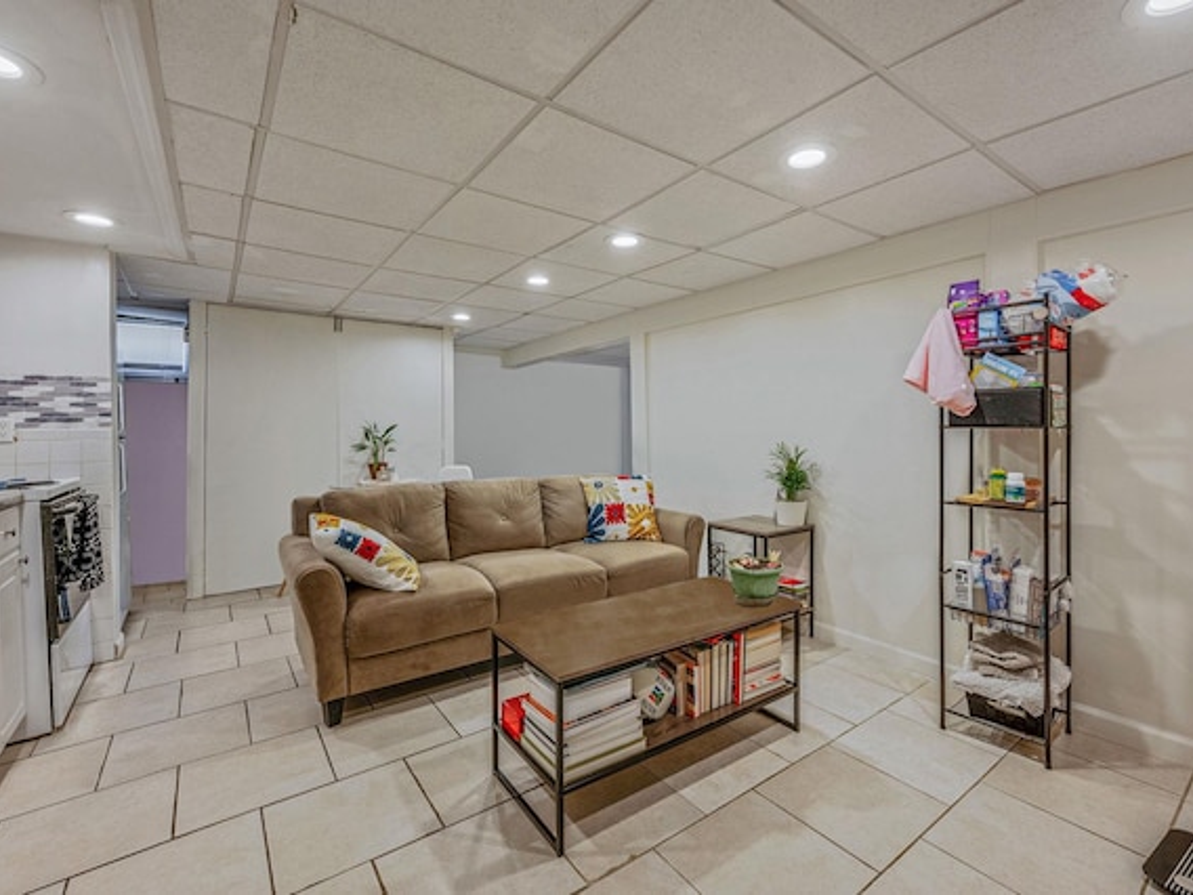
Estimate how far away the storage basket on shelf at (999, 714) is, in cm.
237.7
